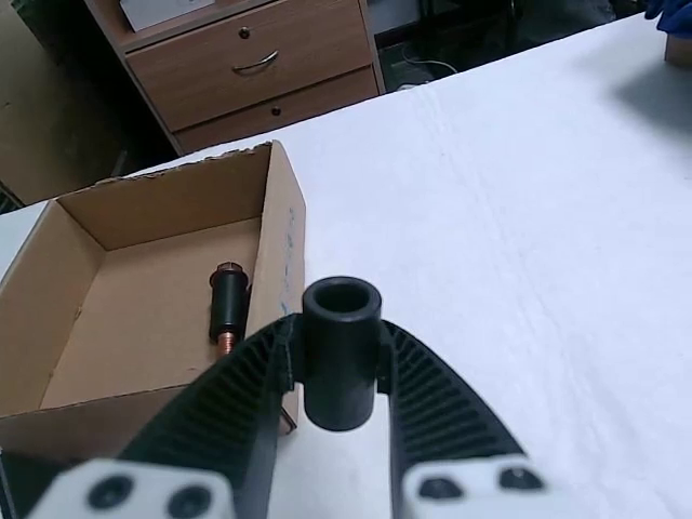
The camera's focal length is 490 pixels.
camera range to pixel <72, 343> = 277 millimetres
pixel <328, 141>/pixel <125, 372> farther from lens = pixel <328, 141>
pixel <49, 173> range from camera = 887 millimetres
depth margin pixel <309, 262> over pixel <639, 215> = 39 millimetres
